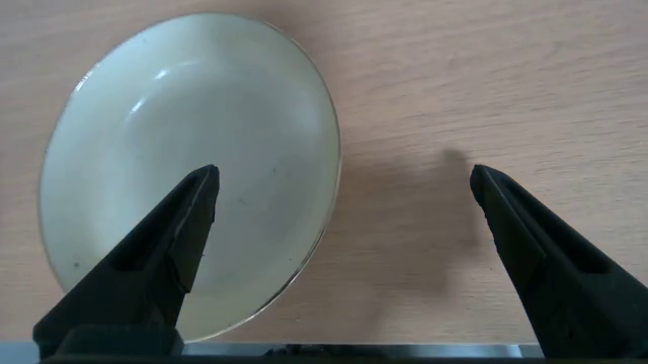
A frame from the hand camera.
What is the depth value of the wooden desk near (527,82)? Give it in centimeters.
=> 14.0 cm
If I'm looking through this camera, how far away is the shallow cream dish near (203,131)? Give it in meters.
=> 0.177 m
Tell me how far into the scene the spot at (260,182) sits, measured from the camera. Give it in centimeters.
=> 16.6 cm
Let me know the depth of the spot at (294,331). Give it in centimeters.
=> 14.8 cm
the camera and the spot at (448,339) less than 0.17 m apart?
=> yes
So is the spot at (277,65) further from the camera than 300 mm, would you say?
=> no
